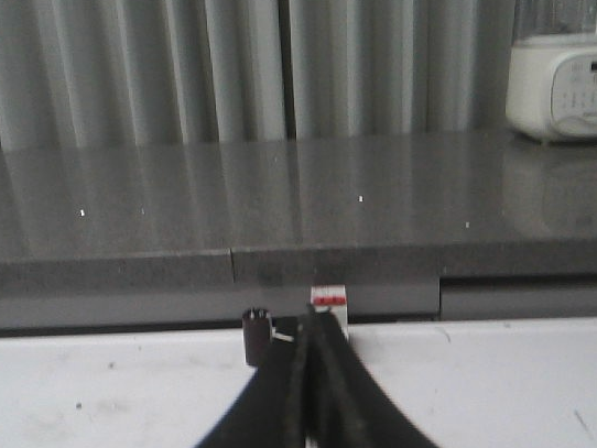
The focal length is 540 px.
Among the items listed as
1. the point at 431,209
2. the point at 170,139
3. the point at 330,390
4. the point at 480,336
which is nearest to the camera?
the point at 330,390

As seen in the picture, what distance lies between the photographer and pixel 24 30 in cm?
117.3

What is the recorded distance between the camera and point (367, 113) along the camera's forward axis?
3.862 feet

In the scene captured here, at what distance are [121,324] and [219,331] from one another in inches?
4.55

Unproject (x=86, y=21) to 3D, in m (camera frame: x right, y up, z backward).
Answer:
(-0.449, 0.430, -1.149)

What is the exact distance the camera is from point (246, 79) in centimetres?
117.5

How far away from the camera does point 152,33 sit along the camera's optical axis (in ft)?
3.772

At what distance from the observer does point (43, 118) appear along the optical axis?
1.243 m

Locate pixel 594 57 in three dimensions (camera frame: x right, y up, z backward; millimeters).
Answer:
(479, 270, -879)

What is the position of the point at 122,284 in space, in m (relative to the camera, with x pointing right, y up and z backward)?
(-0.195, -0.067, -0.608)

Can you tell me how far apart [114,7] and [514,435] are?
1.085m

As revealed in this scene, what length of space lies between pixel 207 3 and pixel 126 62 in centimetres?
21.3

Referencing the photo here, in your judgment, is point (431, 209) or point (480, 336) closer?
point (480, 336)

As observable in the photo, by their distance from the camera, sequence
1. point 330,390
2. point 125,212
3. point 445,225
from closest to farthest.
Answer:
1. point 330,390
2. point 445,225
3. point 125,212

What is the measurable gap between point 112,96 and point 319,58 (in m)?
0.472

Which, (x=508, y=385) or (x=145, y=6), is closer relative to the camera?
(x=508, y=385)

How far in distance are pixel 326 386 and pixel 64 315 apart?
61.4 centimetres

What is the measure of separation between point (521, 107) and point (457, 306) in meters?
0.528

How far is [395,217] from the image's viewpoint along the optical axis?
0.661 m

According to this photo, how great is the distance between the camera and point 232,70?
1.153 meters

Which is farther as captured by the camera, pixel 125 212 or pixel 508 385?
pixel 125 212

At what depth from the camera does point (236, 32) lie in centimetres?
113.6

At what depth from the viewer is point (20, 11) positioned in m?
1.160
